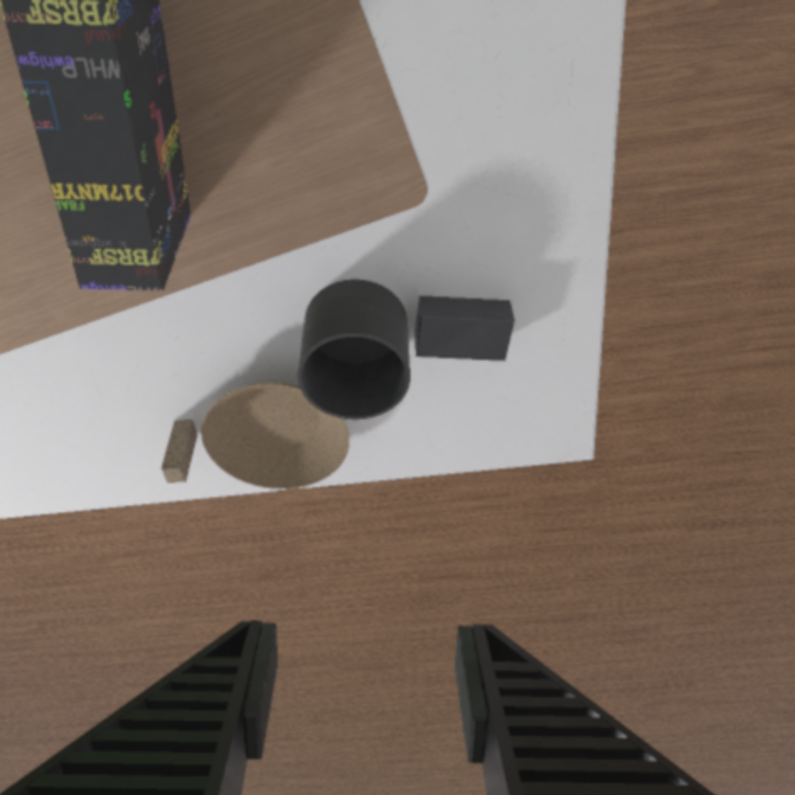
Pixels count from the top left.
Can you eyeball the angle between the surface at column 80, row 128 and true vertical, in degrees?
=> 90 degrees.
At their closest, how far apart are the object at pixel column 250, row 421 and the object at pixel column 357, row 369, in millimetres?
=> 14 mm.
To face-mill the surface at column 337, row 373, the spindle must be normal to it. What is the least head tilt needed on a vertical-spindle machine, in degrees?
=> 90 degrees.
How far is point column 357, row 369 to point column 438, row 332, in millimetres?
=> 69 mm.
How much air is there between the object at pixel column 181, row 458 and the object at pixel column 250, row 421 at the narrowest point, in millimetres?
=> 12 mm.
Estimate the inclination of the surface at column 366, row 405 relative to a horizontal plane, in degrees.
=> 90 degrees.
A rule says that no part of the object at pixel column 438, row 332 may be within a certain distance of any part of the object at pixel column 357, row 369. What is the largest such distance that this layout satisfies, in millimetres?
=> 5 mm.
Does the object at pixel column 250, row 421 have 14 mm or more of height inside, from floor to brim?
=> Yes.
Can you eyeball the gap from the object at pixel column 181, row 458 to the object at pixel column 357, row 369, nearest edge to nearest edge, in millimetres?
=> 118 mm.
